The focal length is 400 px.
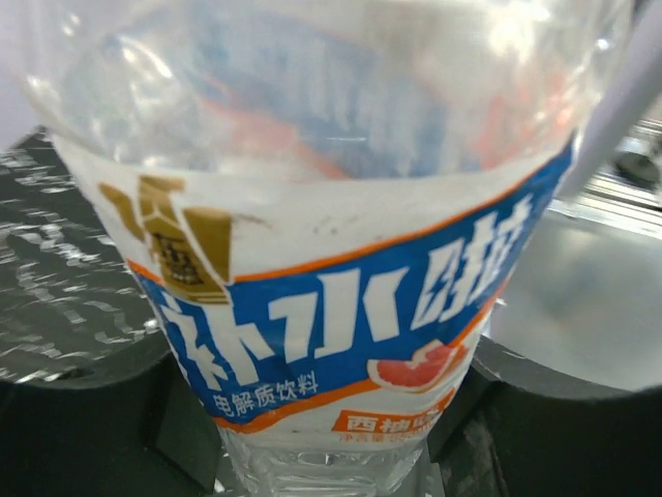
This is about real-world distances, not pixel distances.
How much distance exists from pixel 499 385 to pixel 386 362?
0.076 feet

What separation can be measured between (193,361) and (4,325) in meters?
0.59

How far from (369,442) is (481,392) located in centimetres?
2.7

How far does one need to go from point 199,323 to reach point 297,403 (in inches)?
0.98

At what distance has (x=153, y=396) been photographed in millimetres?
78

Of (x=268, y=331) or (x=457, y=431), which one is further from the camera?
(x=457, y=431)

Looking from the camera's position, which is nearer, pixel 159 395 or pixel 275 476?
pixel 159 395

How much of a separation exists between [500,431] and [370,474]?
44 mm

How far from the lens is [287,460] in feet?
0.31

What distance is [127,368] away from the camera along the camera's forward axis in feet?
0.25

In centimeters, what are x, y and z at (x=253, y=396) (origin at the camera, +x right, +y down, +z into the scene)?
(-1.5, 2.7, 7.6)

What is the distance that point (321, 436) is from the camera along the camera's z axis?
0.09m

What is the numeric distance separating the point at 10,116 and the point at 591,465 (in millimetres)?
896

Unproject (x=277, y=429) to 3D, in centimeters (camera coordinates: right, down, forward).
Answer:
(-1.1, 3.7, 8.3)

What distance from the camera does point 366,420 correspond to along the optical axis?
81 millimetres

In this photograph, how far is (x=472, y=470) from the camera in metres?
0.09

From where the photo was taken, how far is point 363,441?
0.09 m

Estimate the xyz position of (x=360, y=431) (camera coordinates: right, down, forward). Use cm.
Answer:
(0.6, 3.8, 8.5)

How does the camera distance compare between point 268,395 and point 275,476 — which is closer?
point 268,395

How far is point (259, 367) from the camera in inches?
2.75

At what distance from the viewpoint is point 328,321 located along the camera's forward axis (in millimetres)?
62
